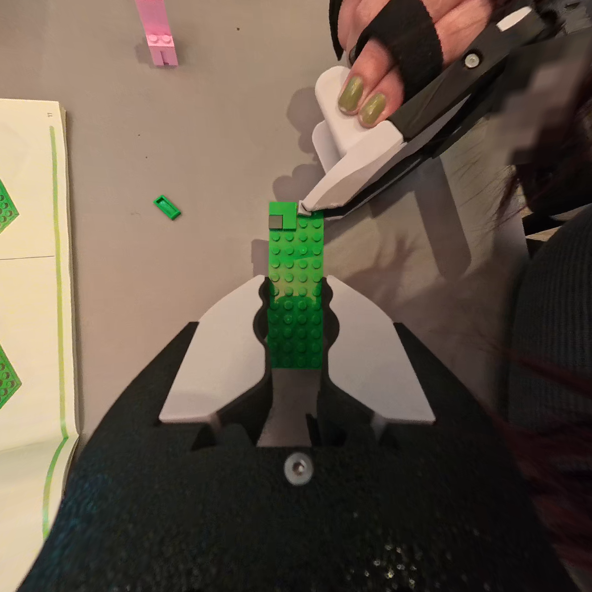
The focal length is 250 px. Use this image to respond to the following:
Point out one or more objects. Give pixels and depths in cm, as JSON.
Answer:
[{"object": "flat green corner tile", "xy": [286, 213], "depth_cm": 14.5}, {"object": "long green studded plate", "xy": [296, 288], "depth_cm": 14.4}, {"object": "open instruction booklet", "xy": [32, 256], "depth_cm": 14.1}, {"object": "grey worktop", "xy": [192, 128], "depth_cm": 17.6}, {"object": "small green tile", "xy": [167, 208], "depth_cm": 16.3}]

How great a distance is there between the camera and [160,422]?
0.06 m

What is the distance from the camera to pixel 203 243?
16.8cm

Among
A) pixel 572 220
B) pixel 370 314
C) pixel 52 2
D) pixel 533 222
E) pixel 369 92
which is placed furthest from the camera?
pixel 533 222

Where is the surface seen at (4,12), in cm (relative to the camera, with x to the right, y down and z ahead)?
(-18.4, -17.9, 15.7)

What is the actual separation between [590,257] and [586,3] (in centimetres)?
13.9

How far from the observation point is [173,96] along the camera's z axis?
0.579 feet

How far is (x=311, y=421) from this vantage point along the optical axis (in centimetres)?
16.8

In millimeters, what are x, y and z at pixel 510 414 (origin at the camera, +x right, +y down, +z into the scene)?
(165, 91, 191)

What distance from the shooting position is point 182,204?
0.17m

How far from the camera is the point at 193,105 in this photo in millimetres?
179

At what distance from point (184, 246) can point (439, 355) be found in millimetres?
209

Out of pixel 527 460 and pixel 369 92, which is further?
pixel 527 460

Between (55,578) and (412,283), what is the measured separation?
0.717 feet

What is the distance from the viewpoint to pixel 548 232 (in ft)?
0.82

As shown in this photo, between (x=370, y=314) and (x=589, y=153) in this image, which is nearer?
(x=370, y=314)

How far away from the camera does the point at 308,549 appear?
0.131ft

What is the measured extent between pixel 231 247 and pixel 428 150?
14.8cm
